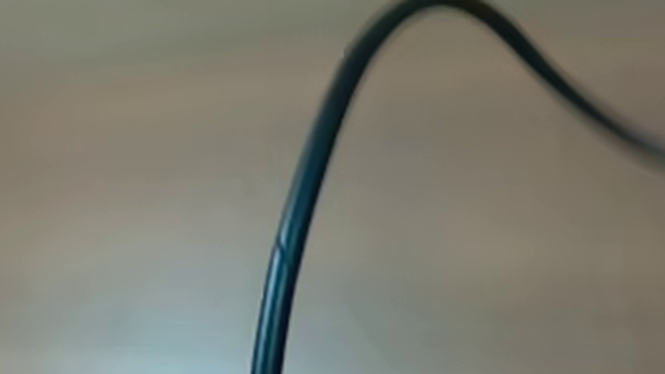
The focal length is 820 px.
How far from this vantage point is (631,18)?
1.624 feet

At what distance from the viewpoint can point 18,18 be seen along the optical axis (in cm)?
66.1

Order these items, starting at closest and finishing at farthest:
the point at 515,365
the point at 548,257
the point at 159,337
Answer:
the point at 515,365, the point at 548,257, the point at 159,337

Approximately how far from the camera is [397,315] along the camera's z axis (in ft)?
1.42

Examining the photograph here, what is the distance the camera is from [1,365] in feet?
1.73

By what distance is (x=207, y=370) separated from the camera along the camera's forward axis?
1.504 feet

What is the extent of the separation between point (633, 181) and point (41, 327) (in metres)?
0.38

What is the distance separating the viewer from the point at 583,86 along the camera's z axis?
479mm

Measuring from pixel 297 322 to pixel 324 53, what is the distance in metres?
0.22

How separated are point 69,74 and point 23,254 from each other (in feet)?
0.62

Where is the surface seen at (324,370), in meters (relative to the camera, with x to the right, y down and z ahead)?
(-0.005, 0.098, 0.429)

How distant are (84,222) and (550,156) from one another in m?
0.33

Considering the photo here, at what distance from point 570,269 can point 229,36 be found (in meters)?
0.32

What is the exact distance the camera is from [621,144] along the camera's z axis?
445 mm

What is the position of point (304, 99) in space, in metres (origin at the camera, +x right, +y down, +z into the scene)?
(-0.020, -0.059, 0.567)

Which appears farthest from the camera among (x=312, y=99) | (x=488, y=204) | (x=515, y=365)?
(x=312, y=99)

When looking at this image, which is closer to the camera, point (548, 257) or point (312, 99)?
point (548, 257)

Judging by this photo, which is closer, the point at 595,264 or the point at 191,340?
the point at 595,264

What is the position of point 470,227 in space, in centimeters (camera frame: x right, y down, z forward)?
(7.3, 2.3, 44.9)

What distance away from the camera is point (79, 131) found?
654mm

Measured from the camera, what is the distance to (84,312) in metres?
0.53

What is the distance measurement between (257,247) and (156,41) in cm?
22.6

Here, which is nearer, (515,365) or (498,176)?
(515,365)
